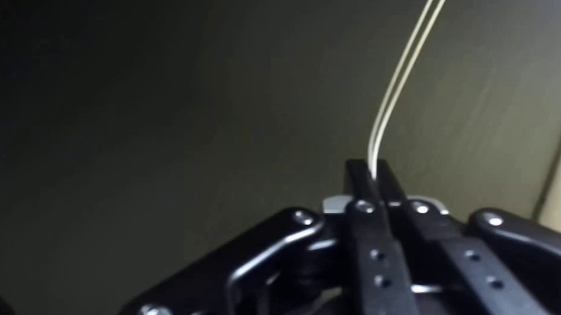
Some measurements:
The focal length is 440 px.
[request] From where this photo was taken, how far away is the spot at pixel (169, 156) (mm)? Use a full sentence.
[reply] The spot at pixel (169, 156) is at a depth of 273 mm.
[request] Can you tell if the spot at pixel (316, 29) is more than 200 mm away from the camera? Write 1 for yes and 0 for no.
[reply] 1
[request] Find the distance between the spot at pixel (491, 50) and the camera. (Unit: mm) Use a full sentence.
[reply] The depth of the spot at pixel (491, 50) is 257 mm.
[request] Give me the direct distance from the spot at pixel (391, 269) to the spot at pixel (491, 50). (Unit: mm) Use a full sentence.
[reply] In the real scene, the spot at pixel (391, 269) and the spot at pixel (491, 50) are separated by 211 mm, point to point.
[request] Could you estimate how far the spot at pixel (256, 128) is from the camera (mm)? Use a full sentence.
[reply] By my estimate, the spot at pixel (256, 128) is 270 mm from the camera.
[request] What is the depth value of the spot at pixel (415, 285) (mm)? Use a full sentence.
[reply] The camera sees the spot at pixel (415, 285) at a depth of 100 mm.
